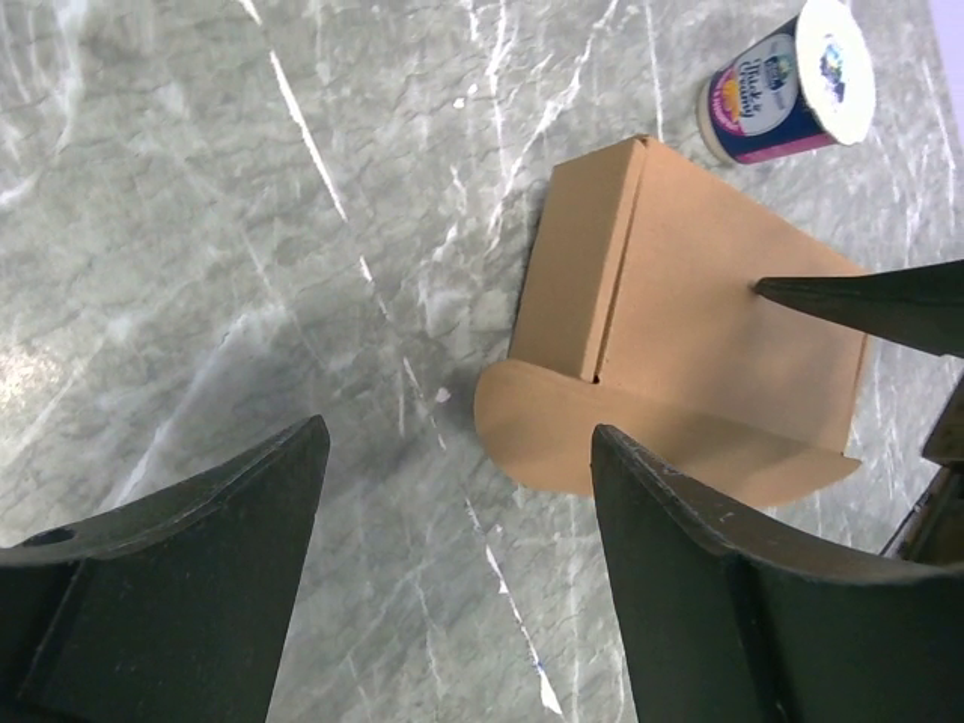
[request] For 'the gripper does not have the lid on its ___ side' to be inaccurate in the camera view, which word goes in the blank, left or right?
[reply] right
[request] From the wrist camera's view, if the gripper slides left, is it moving toward or away from the yogurt cup?
[reply] away from
